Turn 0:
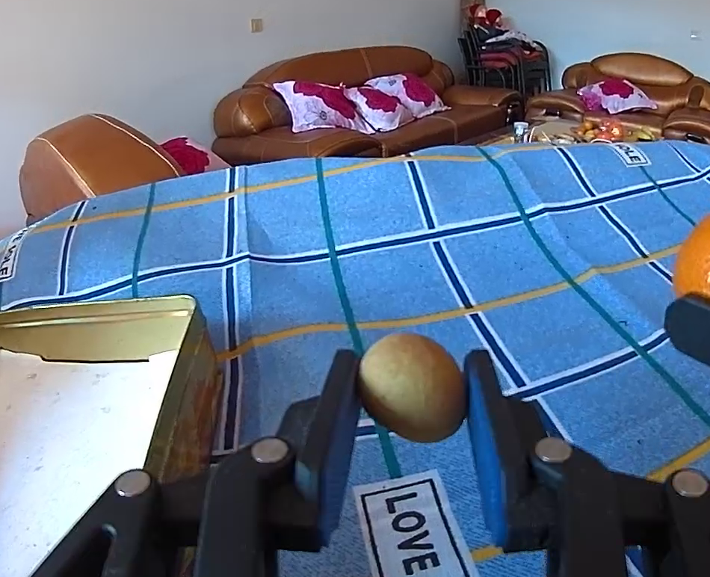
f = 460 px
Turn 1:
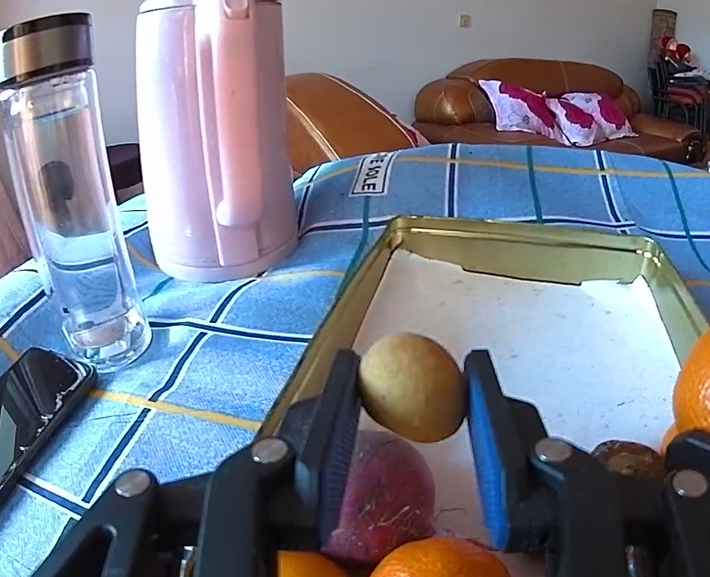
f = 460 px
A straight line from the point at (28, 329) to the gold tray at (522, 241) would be 14.7 inches long.
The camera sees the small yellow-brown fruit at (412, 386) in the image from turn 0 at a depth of 4.1 inches.
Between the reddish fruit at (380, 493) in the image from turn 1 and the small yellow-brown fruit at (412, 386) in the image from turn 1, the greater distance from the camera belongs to the reddish fruit.
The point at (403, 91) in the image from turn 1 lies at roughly 102.2 inches from the camera.
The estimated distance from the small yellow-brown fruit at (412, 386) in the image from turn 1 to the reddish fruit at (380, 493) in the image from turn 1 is 2.0 inches.
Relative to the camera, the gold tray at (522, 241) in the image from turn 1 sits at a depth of 12.3 inches.
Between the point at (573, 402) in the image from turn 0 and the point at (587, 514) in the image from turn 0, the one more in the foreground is the point at (587, 514) in the image from turn 0.
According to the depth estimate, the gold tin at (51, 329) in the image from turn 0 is 10.1 inches from the camera.
